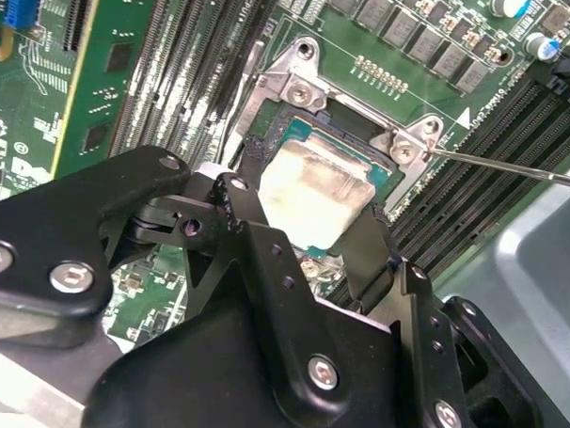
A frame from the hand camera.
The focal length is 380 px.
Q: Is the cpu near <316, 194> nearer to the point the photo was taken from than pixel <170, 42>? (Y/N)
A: N.
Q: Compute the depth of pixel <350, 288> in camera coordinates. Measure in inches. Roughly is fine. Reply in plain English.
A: The estimated depth of pixel <350, 288> from the camera is 5 inches.
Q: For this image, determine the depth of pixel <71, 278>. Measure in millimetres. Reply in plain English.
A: The distance from the camera to pixel <71, 278> is 59 millimetres.
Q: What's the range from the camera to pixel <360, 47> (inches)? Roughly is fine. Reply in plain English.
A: The distance between the lens and pixel <360, 47> is 5 inches.
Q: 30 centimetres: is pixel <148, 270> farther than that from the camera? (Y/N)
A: N.
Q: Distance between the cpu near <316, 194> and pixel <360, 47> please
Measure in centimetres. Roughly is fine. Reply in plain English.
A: The straight-line distance between the cpu near <316, 194> and pixel <360, 47> is 6 centimetres.
